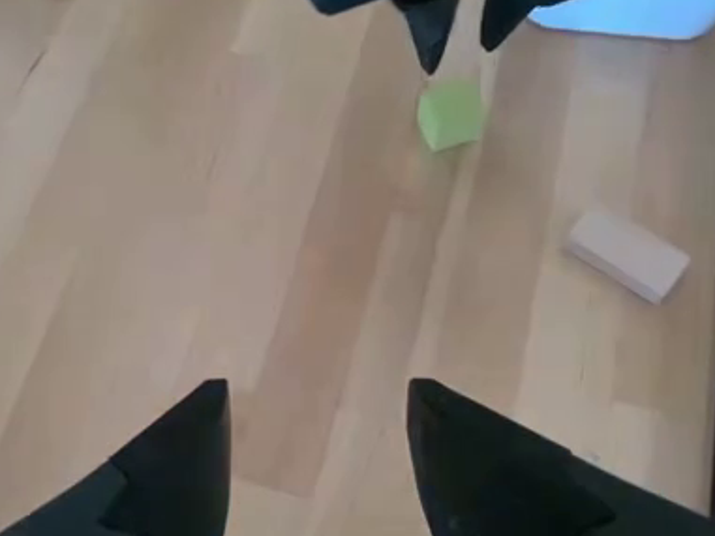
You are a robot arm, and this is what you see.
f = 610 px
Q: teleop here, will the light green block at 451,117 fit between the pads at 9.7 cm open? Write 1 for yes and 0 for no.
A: 1
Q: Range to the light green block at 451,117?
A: 39.3 cm.
